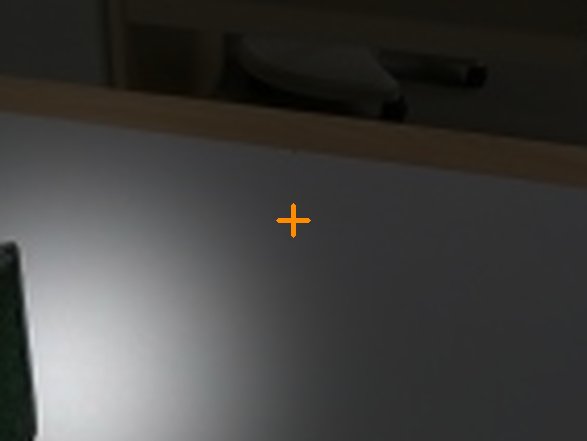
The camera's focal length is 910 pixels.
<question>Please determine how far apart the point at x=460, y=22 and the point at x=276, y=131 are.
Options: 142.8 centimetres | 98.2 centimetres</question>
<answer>98.2 centimetres</answer>
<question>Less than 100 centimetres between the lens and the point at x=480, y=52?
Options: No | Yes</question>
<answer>No</answer>
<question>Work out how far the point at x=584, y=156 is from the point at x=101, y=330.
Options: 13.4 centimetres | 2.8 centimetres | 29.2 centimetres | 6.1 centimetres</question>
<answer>29.2 centimetres</answer>
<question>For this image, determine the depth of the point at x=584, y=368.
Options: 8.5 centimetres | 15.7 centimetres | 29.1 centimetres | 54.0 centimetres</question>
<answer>29.1 centimetres</answer>
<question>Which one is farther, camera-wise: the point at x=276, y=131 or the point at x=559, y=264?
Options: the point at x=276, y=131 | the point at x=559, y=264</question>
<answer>the point at x=276, y=131</answer>
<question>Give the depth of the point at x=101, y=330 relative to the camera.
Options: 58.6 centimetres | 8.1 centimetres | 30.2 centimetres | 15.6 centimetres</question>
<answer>30.2 centimetres</answer>
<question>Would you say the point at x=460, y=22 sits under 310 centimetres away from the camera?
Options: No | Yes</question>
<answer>Yes</answer>
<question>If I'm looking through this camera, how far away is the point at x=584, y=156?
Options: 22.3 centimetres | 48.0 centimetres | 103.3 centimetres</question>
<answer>48.0 centimetres</answer>
